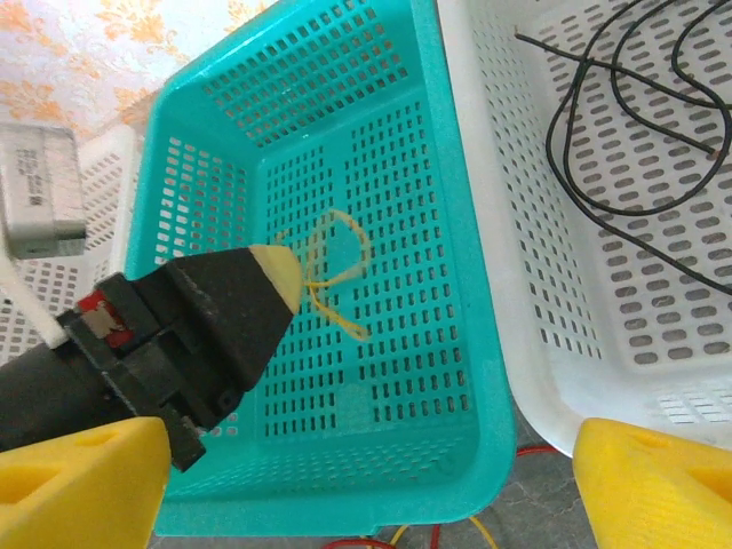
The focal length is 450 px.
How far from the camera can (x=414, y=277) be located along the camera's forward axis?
32.5 centimetres

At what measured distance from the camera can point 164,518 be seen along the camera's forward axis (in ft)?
0.788

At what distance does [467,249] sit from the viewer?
20.0cm

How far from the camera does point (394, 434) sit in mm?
295

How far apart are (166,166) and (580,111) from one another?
32.4 centimetres

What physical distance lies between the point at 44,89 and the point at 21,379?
360 mm

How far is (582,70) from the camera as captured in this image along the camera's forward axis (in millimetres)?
294

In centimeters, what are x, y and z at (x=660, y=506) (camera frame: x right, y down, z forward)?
(4.4, 3.6, 6.8)

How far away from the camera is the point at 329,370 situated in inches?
13.27

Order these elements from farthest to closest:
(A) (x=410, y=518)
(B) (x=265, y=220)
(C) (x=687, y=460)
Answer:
(B) (x=265, y=220) → (A) (x=410, y=518) → (C) (x=687, y=460)

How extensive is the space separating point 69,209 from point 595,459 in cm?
17.8

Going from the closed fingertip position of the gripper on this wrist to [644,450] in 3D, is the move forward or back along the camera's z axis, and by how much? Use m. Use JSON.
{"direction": "back", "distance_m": 0.019}

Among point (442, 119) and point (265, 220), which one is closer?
point (442, 119)

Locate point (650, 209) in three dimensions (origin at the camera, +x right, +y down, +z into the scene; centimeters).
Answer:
(15.7, -3.4, 24.9)

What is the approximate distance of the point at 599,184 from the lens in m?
0.276

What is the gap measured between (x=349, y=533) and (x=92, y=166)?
17.12 inches

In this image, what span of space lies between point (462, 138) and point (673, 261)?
130 millimetres

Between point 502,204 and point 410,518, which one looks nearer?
point 410,518

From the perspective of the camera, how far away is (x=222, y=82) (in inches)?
15.15

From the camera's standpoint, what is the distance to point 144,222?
0.347 meters

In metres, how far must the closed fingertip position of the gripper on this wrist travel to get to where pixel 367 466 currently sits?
0.163

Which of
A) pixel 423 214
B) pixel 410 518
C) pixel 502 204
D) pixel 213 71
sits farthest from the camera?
pixel 213 71

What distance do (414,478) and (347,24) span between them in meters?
0.318

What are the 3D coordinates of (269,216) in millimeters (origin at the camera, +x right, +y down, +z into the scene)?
(-96, -51, 424)

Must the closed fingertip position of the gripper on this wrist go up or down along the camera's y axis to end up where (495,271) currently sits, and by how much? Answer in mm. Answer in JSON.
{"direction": "up", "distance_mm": 35}

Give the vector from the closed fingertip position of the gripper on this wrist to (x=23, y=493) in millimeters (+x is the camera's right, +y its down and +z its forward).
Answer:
(-57, 1, -21)

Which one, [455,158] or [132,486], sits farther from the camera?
[455,158]
